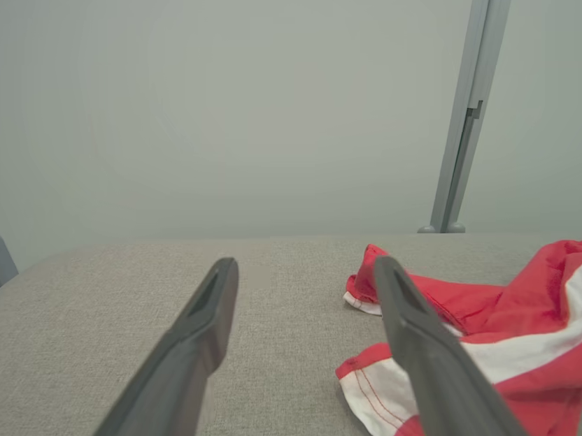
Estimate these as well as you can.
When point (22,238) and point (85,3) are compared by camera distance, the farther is point (22,238).
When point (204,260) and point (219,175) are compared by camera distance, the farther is point (219,175).
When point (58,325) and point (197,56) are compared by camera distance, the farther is point (197,56).
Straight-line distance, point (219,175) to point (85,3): 34.9 centimetres.
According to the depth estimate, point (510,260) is 37.0 centimetres from the camera.
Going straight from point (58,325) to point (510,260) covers 46.2 centimetres.
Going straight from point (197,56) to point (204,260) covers 40.6 centimetres.
